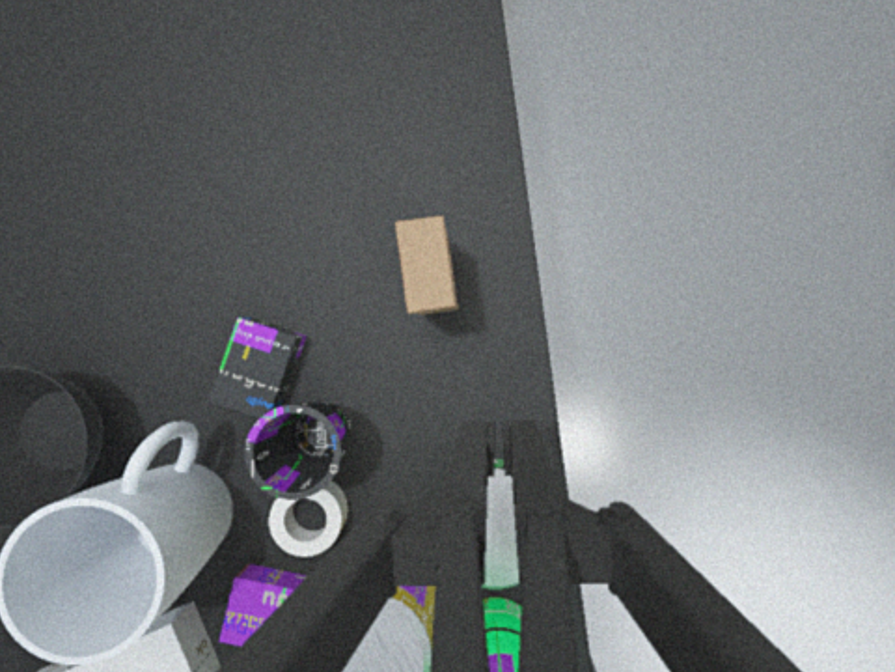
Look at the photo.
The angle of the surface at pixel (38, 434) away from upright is 90 degrees.
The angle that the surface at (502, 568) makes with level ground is 0 degrees.
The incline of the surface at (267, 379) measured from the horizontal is 1 degree.
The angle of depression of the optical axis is 87 degrees.
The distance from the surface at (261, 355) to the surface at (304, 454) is 8 centimeters.
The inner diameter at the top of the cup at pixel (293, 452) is 5 centimeters.
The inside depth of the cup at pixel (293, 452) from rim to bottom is 7 centimeters.
